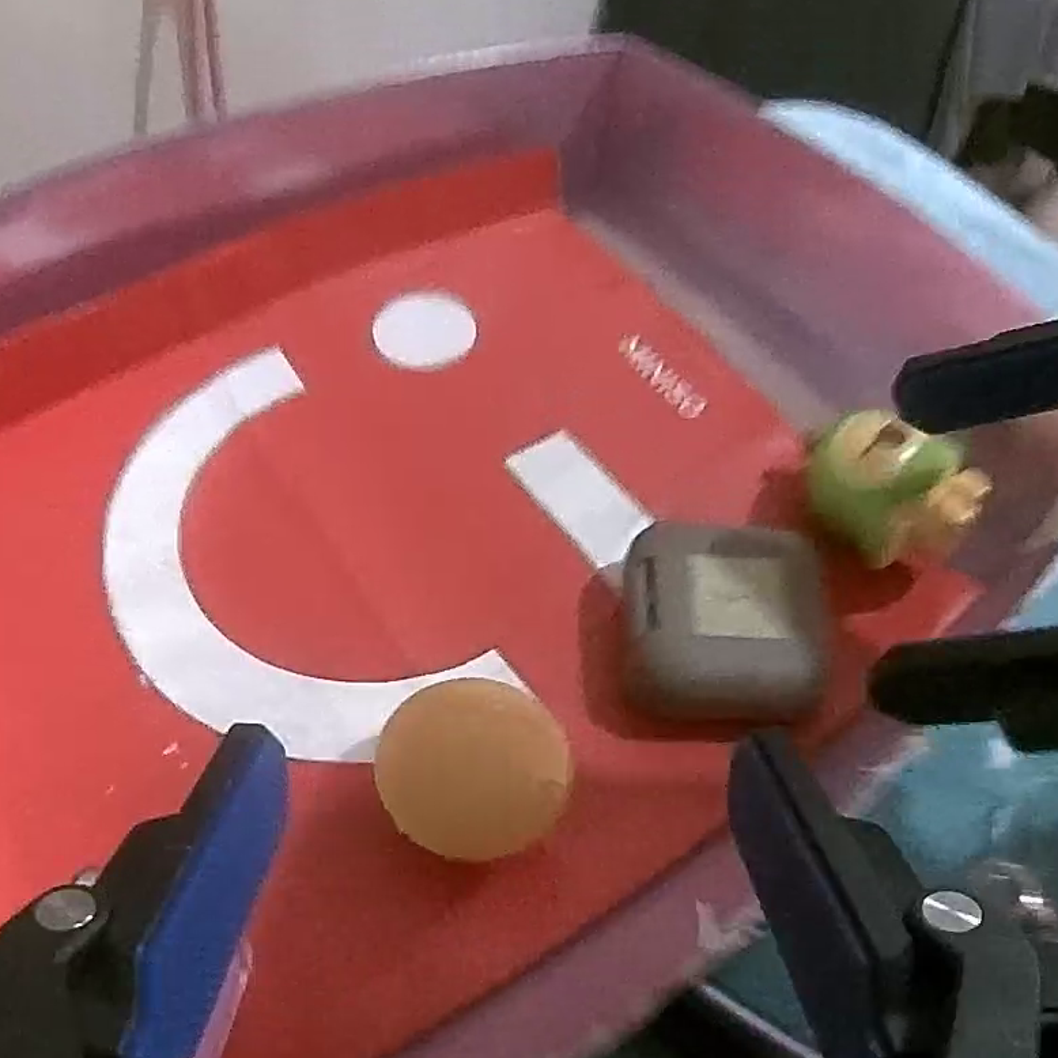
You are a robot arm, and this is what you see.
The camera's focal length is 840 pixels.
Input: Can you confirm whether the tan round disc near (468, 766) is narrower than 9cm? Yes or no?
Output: yes
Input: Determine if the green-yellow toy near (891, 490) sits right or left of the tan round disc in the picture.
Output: right
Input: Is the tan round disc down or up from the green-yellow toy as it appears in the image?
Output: down
